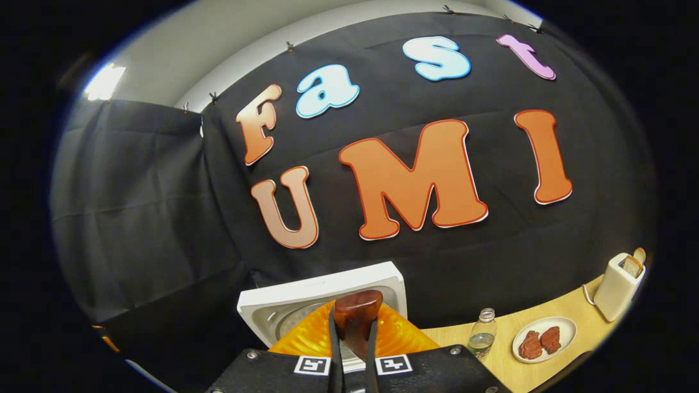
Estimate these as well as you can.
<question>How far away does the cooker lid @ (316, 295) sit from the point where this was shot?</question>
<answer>21.1 cm.</answer>
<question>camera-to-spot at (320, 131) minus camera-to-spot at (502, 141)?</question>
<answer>19.7 cm.</answer>
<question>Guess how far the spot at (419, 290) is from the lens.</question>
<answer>53.3 cm.</answer>
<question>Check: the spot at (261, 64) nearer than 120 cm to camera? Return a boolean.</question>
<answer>True</answer>
